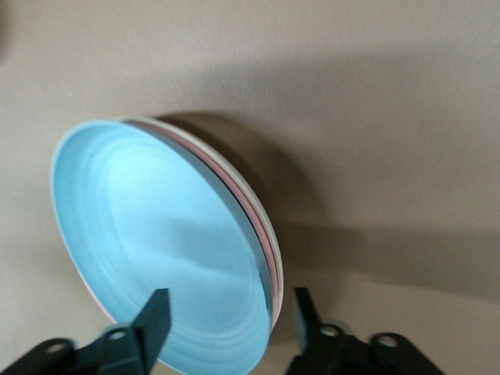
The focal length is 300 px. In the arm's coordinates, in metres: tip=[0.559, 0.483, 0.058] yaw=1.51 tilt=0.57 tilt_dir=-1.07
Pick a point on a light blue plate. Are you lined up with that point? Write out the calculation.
Light blue plate: at (150, 220)
Going straight down, the gripper lands at: (253, 271)
Error right in the image ≈ -0.086 m
Error up in the image ≈ 0.013 m
Image right, in the arm's axes = (cos(yaw), sin(yaw)) = (cos(1.51), sin(1.51)) = (0.061, 0.998)
Image up, in the arm's axes = (-sin(yaw), cos(yaw)) = (-0.998, 0.061)
Move = error right × image right + error up × image up = -0.086 × (0.061, 0.998) + 0.013 × (-0.998, 0.061) = (-0.018, -0.085) m
Goal = tip + move = (0.559, 0.483) + (-0.018, -0.085) = (0.541, 0.398) m
Distance to move = √((-0.018)² + (-0.085)²) = 0.087 m
Lined up (within 0.02 m)? 0.087 ≥ 0.02, so no
